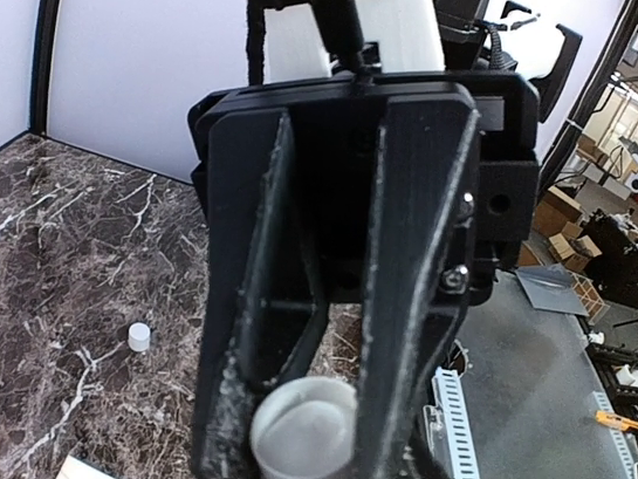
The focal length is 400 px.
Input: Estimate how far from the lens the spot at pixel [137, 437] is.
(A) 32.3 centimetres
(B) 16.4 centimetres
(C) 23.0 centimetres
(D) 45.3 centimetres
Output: (A)
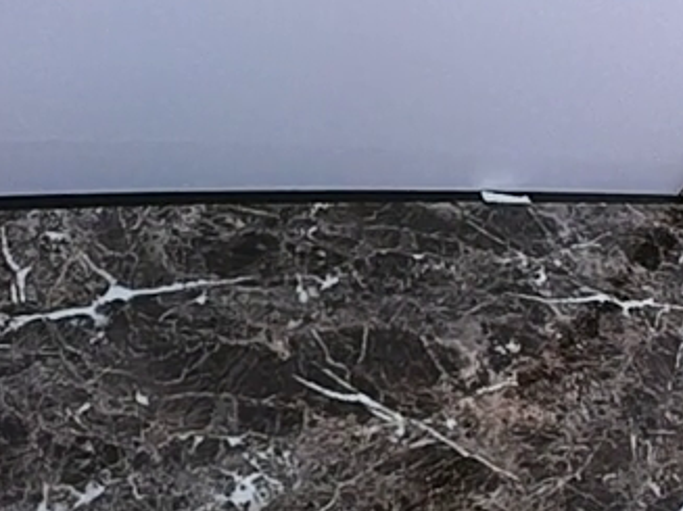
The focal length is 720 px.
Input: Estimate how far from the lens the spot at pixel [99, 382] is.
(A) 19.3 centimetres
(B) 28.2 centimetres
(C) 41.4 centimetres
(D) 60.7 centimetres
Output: (C)
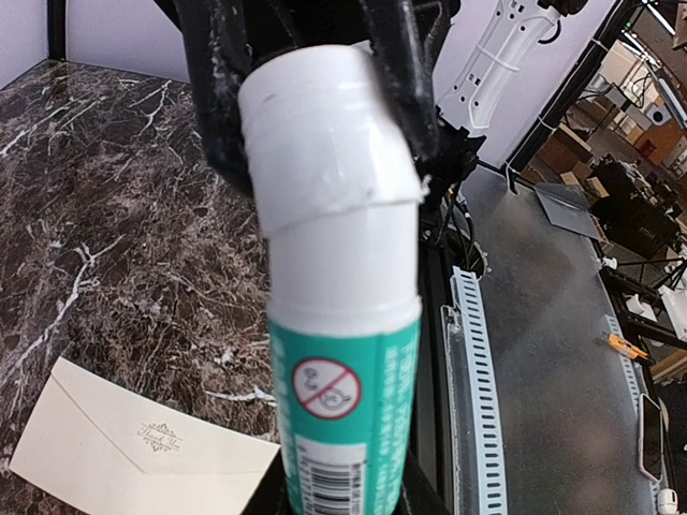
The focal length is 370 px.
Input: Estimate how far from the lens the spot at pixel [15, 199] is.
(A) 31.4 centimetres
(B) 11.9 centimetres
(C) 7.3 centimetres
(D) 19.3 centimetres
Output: (A)
